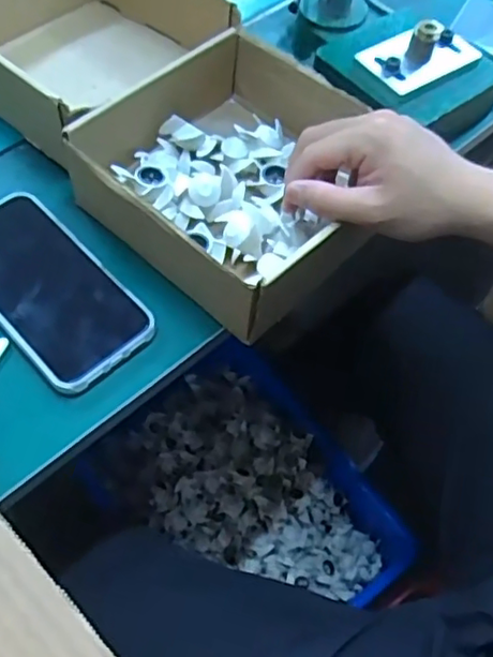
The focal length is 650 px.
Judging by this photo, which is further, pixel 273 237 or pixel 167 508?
pixel 167 508

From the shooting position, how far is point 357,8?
622 millimetres

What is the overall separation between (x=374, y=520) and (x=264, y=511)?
19.0cm

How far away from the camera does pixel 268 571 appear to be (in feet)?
3.20

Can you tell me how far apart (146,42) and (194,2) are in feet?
0.25

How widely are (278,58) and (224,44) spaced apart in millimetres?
46

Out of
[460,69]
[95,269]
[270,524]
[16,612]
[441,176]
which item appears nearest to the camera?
[16,612]

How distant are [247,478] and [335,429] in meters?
0.20

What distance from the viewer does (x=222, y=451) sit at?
3.434 ft

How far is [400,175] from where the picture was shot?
1.332 feet

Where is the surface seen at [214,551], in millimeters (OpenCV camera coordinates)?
(-47, 323, 968)

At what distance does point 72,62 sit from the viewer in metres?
0.60

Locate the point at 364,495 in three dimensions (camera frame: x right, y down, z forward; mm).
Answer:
(182, 256, 1030)

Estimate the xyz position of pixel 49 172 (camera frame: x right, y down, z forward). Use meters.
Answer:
(-0.165, -0.131, 0.531)

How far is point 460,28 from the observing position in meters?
0.66

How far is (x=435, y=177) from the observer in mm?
410

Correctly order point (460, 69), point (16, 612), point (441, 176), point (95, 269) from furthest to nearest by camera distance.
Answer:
point (460, 69) → point (95, 269) → point (441, 176) → point (16, 612)

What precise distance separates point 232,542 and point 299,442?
182mm

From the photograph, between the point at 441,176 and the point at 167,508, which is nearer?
the point at 441,176

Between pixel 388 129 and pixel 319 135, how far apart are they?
5.0 centimetres

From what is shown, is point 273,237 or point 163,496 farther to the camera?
point 163,496

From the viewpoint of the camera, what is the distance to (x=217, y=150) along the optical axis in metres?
0.54

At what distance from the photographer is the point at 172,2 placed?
23.43 inches
